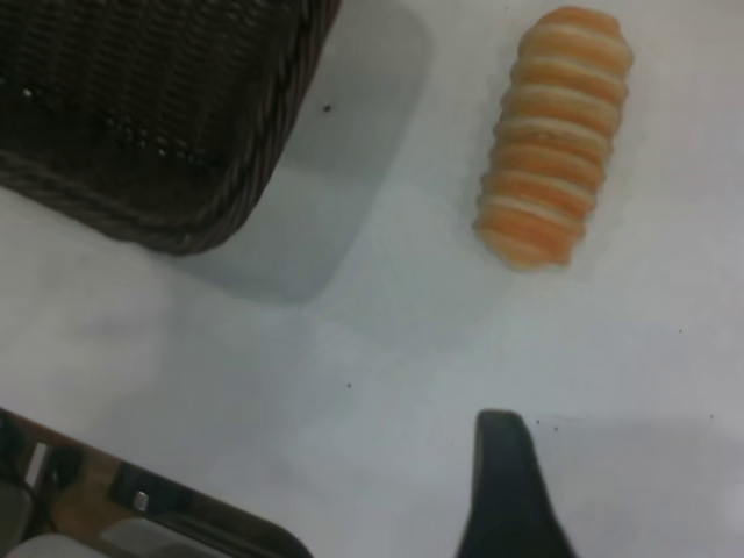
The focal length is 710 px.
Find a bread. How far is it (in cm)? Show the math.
Position in the image: (553, 136)
Opposite edges: (498, 122), (610, 155)
Size in pixels = sqrt((610 - 498)**2 + (155 - 122)**2) = 117 px
Actual size ~ 6.3 cm
Depth = focal length * actual size / size in pixels = 710 * 6.3 / 117 = 38.2 cm
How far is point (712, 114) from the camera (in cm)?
40.2
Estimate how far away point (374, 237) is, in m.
0.424
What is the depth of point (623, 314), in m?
0.388
